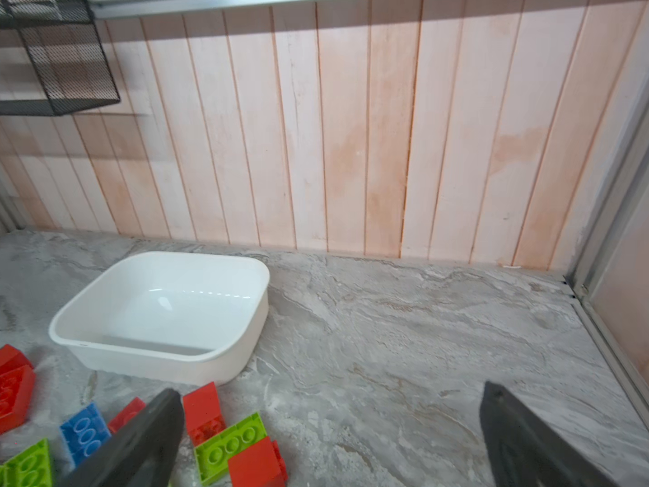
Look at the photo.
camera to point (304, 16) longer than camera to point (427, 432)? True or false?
true
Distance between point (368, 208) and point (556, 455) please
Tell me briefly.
About 47.8 centimeters, straight-line.
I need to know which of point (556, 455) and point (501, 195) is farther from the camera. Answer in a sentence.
The farther one is point (501, 195).
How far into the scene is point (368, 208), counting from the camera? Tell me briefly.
Around 53.3 centimeters.
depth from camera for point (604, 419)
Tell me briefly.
Looks like 30.5 centimeters.
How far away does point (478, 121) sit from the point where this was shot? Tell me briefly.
Roughly 42.8 centimeters from the viewpoint.
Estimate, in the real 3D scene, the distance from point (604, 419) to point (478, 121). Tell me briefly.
Around 35.5 centimeters, point to point.
